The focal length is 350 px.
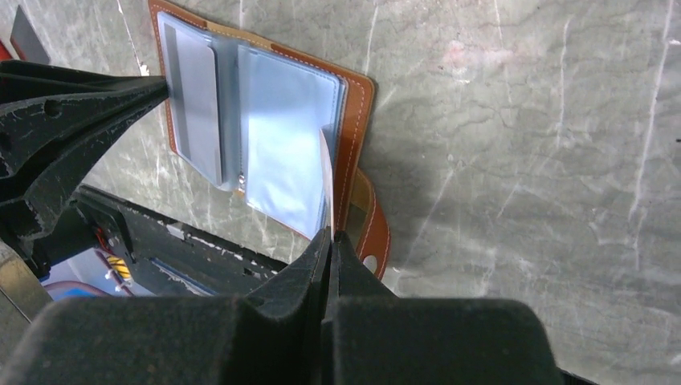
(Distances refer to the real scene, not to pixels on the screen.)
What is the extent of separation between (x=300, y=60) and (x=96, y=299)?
0.479 ft

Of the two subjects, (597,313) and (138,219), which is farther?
(138,219)

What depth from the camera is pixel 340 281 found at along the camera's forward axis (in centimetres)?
8.6

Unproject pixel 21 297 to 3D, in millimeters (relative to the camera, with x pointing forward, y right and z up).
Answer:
(107, -101, -33)

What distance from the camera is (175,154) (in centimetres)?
27.0

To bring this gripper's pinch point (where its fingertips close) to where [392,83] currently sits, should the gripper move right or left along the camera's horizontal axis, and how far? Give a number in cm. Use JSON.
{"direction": "right", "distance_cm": 2.4}

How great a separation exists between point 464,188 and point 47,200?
0.179 meters

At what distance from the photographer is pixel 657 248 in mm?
111

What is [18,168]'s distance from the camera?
0.445 feet

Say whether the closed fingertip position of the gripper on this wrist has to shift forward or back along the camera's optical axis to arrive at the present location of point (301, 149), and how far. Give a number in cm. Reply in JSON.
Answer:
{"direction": "forward", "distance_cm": 3.0}

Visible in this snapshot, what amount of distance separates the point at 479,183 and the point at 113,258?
1.709ft

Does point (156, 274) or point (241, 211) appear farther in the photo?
point (156, 274)

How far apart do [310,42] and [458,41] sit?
6.7 cm

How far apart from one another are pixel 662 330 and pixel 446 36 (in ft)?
0.419

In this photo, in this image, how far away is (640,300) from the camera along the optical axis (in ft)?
0.394

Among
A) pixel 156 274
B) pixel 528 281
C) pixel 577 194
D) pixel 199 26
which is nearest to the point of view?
pixel 577 194

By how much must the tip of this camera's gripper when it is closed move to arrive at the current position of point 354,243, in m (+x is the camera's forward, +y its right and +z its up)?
(0.031, 0.010, -0.008)

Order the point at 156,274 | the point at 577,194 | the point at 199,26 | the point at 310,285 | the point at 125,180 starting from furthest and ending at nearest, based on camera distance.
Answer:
the point at 156,274 > the point at 125,180 > the point at 199,26 > the point at 577,194 > the point at 310,285

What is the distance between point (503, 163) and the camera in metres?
0.128

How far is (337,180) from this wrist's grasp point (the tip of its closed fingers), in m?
0.033

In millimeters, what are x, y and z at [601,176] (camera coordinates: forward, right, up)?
(112, 83, 5)

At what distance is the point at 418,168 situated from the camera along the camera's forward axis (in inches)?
5.90

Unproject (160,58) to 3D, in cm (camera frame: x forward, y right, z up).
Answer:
(22.5, -12.2, 8.6)

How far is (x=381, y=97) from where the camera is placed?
14.7cm

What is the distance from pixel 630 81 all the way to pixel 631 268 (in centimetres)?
6.3

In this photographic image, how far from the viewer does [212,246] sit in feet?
0.966
